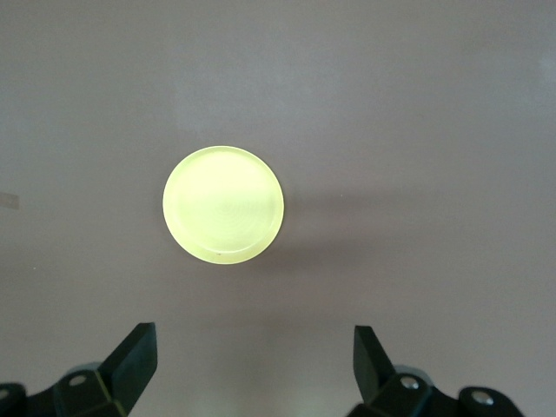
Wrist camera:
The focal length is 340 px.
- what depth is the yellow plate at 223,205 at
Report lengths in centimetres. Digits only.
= 53.1
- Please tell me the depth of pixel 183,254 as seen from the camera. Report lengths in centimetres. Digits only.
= 54.9
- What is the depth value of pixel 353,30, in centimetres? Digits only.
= 48.2
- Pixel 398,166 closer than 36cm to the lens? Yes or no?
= No.
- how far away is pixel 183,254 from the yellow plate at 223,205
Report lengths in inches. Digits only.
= 4.2
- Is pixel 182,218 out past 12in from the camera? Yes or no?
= Yes.
